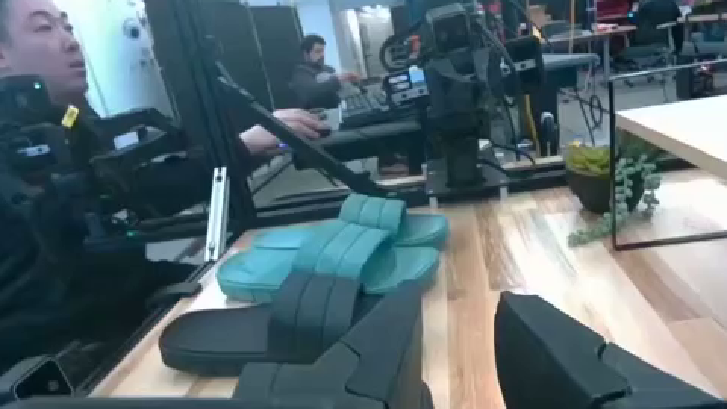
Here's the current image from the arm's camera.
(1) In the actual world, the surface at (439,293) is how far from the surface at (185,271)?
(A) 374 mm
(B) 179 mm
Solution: A
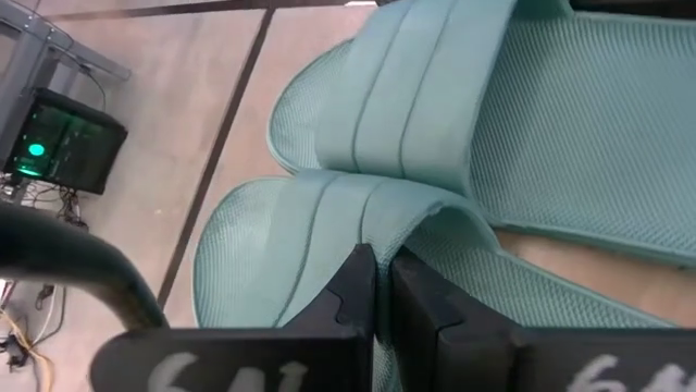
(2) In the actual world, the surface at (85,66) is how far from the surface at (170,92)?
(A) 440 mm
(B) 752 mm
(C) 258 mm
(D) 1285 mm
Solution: B
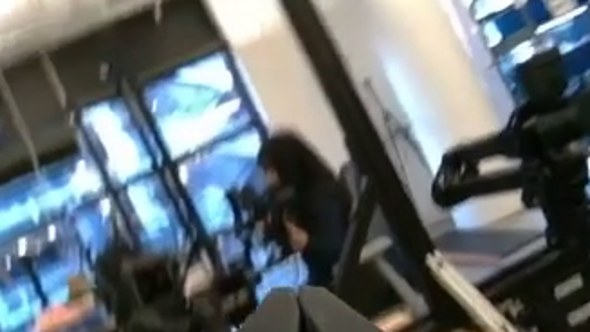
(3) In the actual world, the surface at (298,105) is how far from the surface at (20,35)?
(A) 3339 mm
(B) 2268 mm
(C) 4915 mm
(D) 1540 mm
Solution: B
